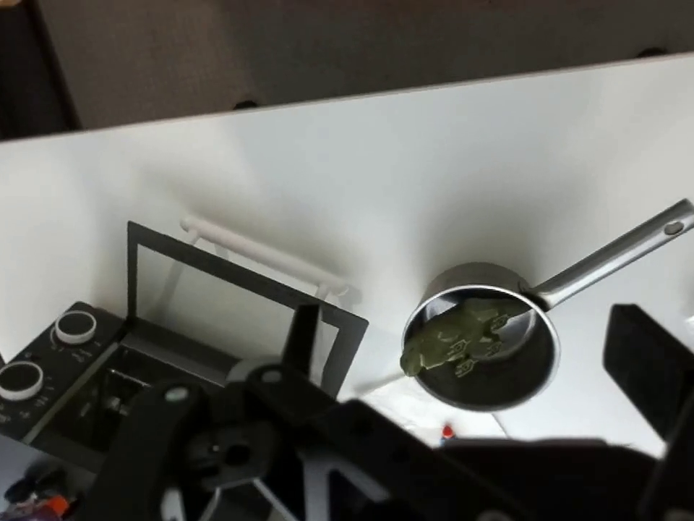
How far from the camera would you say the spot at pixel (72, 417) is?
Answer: 62.9 cm
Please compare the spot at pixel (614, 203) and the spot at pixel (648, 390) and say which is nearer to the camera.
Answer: the spot at pixel (648, 390)
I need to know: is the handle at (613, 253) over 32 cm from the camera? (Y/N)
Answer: Y
